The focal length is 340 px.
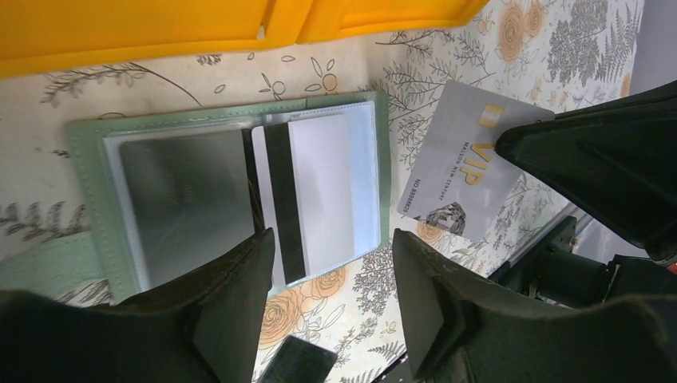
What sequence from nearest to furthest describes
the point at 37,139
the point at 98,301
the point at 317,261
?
the point at 37,139, the point at 98,301, the point at 317,261

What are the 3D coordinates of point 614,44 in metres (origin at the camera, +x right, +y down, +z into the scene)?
(0.362, -0.199, 0.448)

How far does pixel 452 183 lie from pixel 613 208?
0.247 ft

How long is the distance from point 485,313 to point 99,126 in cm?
14.2

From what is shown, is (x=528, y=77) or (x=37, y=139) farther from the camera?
(x=528, y=77)

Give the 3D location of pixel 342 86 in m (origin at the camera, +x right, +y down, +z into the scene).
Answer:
(0.002, -0.061, 0.193)

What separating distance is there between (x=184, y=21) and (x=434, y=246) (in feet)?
0.797

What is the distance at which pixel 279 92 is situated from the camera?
170 mm

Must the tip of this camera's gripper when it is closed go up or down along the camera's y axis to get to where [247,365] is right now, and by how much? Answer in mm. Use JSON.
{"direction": "down", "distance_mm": 34}

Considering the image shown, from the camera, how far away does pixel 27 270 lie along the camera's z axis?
0.407 ft

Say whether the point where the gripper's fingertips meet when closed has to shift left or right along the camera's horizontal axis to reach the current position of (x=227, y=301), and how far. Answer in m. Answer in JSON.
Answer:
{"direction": "left", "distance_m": 0.026}

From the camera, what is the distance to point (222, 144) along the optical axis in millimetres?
155

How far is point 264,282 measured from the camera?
12.8cm

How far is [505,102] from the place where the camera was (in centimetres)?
16.5

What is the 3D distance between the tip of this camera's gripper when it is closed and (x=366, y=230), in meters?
0.070

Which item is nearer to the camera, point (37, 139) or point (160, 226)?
point (37, 139)

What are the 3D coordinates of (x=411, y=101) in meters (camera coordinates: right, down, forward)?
(0.048, -0.063, 0.231)

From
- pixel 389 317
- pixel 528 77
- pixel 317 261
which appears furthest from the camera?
pixel 528 77

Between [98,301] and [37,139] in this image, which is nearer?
[37,139]

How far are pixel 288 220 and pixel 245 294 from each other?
79 millimetres

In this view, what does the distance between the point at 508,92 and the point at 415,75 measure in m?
0.128

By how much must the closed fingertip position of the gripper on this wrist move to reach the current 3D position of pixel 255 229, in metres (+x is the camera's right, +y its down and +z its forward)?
(-0.039, -0.002, 0.020)

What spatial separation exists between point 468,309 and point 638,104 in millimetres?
148

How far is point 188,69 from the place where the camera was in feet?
0.467

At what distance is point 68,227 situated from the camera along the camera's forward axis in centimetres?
12.9

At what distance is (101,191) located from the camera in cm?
13.3

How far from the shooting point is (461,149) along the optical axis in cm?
18.1
